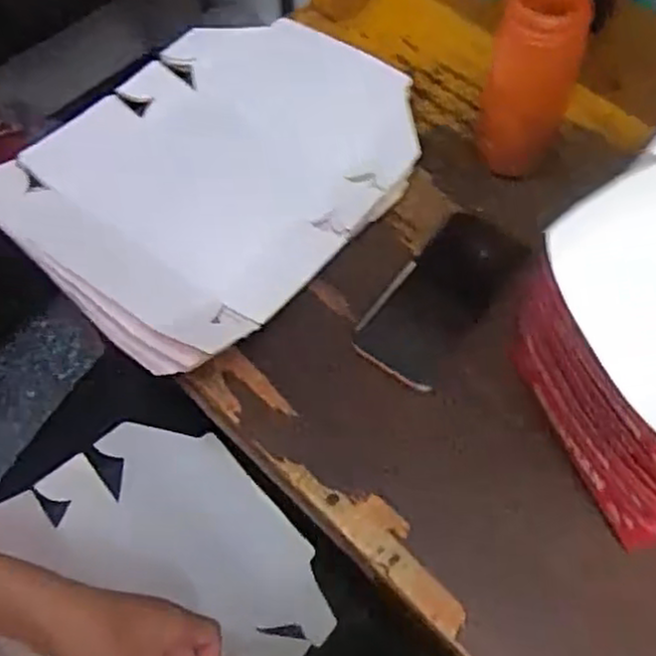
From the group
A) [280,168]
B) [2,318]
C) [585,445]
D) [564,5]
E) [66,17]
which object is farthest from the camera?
[2,318]

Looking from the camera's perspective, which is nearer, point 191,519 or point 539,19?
point 539,19

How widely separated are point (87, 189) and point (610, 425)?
49.2cm

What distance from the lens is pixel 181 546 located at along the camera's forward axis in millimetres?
705

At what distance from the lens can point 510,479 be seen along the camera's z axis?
0.554 meters

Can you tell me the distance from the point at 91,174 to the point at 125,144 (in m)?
0.046

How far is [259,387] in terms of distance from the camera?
0.573 meters

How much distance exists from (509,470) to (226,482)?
31.9cm

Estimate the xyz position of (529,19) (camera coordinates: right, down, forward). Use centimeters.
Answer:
(14.9, -22.9, 53.0)

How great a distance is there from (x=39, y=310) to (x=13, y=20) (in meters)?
0.550

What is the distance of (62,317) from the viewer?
4.889 ft

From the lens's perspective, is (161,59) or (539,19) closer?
(539,19)

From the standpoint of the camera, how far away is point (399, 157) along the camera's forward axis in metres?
0.648

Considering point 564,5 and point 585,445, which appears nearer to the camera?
point 585,445

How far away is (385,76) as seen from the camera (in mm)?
695

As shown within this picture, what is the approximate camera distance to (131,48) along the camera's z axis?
1.294 metres

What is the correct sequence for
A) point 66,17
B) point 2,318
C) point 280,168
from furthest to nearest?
1. point 2,318
2. point 66,17
3. point 280,168

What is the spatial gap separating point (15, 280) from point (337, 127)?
101.1 centimetres

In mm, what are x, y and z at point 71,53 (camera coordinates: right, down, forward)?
(-452, -484, 1267)

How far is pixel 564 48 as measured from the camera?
54.7 cm

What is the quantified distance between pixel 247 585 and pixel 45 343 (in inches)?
37.61

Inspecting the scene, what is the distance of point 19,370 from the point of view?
58.41 inches

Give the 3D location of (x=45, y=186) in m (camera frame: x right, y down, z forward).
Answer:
(-0.259, -0.130, 0.662)
